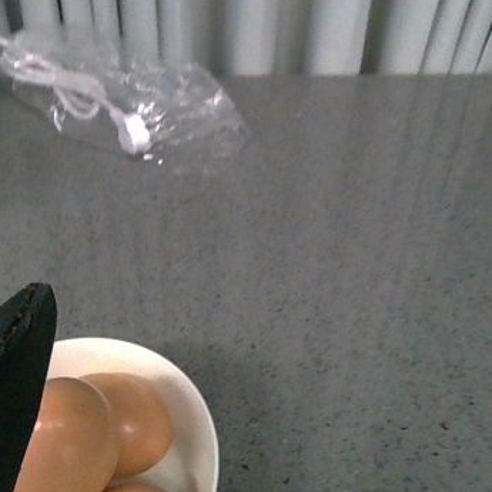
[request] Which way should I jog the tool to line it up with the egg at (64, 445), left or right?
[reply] left
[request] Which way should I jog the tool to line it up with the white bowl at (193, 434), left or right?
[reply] left
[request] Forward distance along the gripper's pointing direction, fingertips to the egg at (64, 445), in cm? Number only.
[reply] 4.7
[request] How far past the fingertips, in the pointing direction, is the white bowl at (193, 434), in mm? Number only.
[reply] 76
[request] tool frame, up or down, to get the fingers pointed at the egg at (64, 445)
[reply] down
